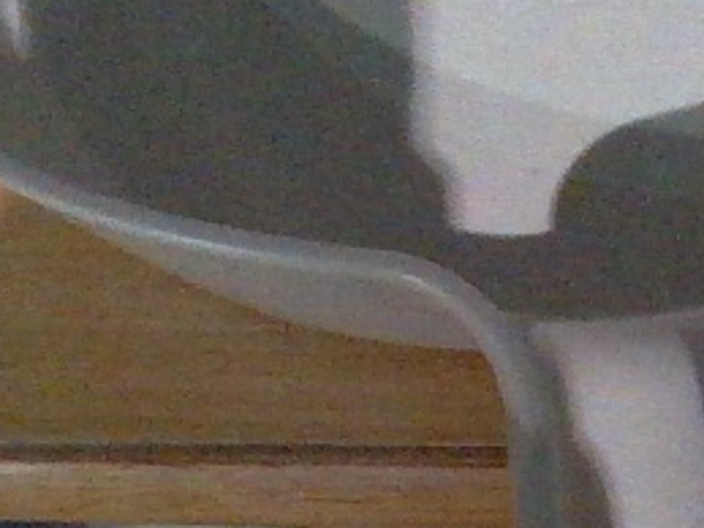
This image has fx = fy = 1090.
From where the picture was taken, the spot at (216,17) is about 0.196 m away.
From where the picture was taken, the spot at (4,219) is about 0.192 m away.
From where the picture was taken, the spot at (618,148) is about 0.181 m away.
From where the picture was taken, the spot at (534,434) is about 0.102 m away.
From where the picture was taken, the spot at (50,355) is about 0.183 m away.
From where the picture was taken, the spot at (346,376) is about 0.175 m away.
